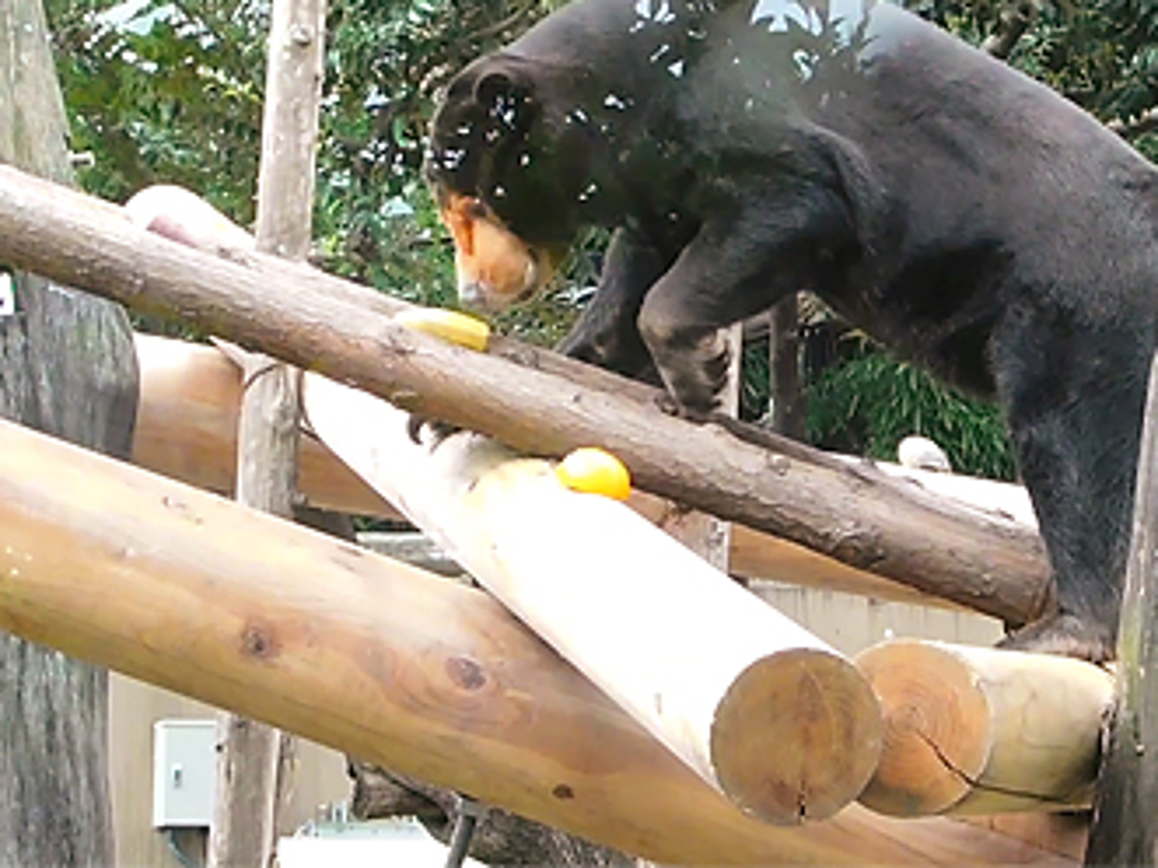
closest to lens, the black sun bear located at (827, 211) or the wooden post located at (627, 614):
wooden post
the wooden post located at (627, 614) → the black sun bear located at (827, 211) length (metres):
1.19
which farther the point at (781, 152) or the point at (225, 635):
point at (781, 152)
the point at (988, 138) distance to camera (metres):
4.35
the point at (673, 610) depth estimate (metres):
3.20
the point at (781, 152) → the point at (988, 138) length (metres):
0.31
